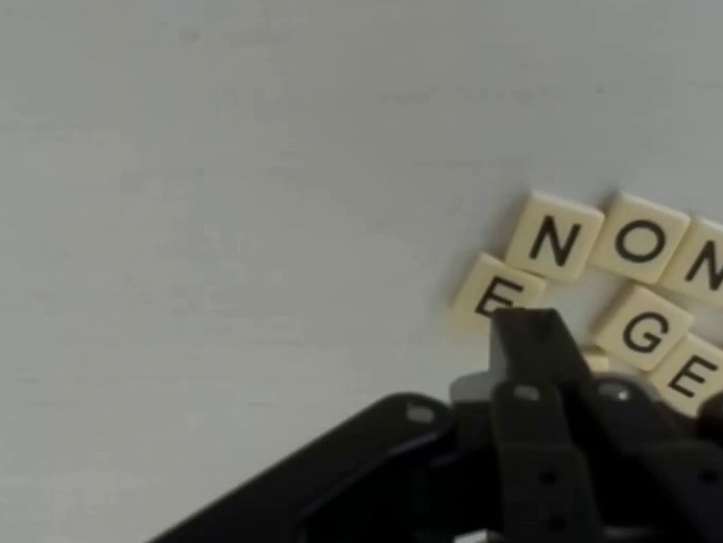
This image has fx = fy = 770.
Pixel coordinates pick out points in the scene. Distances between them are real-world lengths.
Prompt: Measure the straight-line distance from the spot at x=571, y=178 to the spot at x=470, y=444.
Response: I get 8.0 cm.

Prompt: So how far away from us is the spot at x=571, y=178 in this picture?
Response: Approximately 17.7 cm.

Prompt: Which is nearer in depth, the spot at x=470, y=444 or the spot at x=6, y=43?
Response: I'd say the spot at x=470, y=444.

